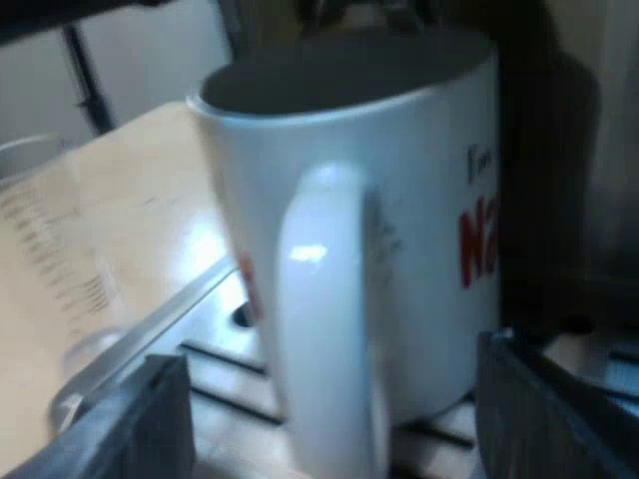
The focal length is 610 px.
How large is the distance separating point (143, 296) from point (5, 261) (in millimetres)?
104

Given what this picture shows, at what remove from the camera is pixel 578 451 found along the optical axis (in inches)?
3.39

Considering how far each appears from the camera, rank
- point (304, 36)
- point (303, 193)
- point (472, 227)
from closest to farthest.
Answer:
1. point (303, 193)
2. point (472, 227)
3. point (304, 36)

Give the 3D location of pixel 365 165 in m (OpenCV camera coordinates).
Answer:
(0.008, -0.019, 0.134)

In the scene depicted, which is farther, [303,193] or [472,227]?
[472,227]

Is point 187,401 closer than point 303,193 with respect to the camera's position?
Yes

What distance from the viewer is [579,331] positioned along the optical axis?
198 mm

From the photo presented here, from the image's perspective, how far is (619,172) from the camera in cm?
19.2

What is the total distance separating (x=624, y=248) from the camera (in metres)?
0.205

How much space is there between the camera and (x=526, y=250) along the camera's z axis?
22.5 centimetres

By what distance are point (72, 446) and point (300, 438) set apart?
0.176ft

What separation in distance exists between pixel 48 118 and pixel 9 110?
0.149 meters

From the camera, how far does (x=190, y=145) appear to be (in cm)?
58.0

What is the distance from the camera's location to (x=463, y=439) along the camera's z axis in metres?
0.170

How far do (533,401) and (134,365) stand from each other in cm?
16.1

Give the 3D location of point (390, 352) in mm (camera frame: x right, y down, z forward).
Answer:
(17, 27, 163)

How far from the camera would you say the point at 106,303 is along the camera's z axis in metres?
0.301
